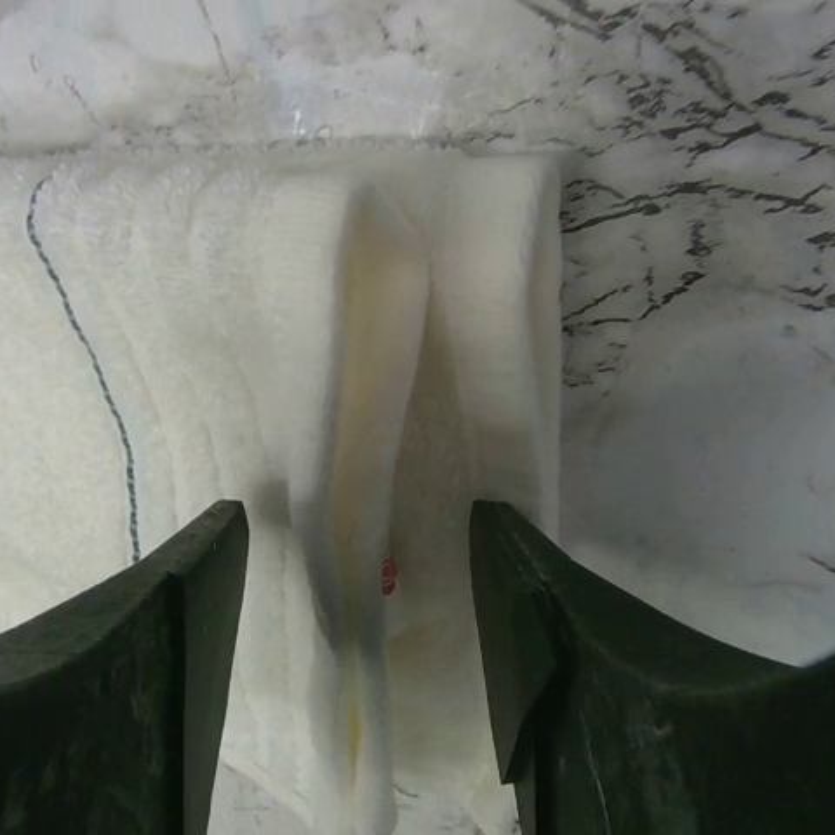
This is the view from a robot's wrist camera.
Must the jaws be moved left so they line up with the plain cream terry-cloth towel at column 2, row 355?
yes
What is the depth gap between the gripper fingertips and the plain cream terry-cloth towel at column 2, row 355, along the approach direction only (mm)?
43
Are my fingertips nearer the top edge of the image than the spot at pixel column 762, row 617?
yes
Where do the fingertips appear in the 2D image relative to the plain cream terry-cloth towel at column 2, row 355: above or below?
below
